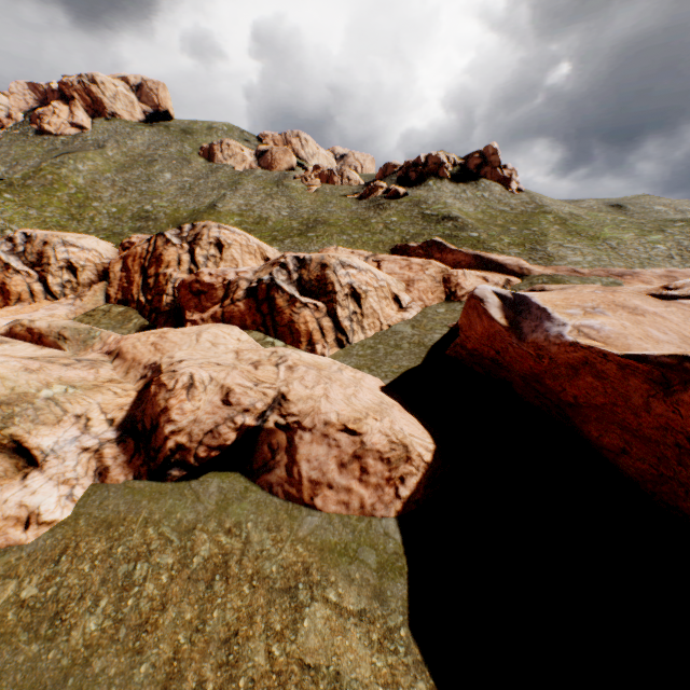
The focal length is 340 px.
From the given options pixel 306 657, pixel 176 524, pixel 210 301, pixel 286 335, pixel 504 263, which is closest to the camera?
pixel 306 657

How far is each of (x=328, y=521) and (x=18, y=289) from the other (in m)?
39.0

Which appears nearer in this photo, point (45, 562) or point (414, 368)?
point (45, 562)

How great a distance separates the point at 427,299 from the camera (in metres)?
31.9

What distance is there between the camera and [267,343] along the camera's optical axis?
24766 mm

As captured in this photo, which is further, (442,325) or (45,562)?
(442,325)

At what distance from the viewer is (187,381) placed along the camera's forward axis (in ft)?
54.3

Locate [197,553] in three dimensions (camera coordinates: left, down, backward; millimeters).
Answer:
(5502, 7800, -12898)

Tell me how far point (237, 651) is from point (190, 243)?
3414 cm

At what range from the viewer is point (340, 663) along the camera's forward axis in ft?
32.6

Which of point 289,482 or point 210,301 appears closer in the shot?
point 289,482

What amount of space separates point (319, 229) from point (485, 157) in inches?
1577

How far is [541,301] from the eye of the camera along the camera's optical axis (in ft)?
55.2

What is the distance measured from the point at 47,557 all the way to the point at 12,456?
17.0 ft

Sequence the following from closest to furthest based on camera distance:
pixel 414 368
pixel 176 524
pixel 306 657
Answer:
1. pixel 306 657
2. pixel 176 524
3. pixel 414 368

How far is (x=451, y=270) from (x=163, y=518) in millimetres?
30417

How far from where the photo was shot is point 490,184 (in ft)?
217

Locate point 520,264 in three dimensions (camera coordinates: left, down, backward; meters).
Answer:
(-17.60, -8.07, -34.66)

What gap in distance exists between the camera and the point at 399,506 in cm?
1398

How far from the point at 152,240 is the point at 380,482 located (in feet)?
113

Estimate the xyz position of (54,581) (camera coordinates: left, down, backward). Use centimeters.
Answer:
(1026, 835, -1218)

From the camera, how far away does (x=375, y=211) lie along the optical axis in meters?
61.2

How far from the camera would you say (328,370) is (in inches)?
781
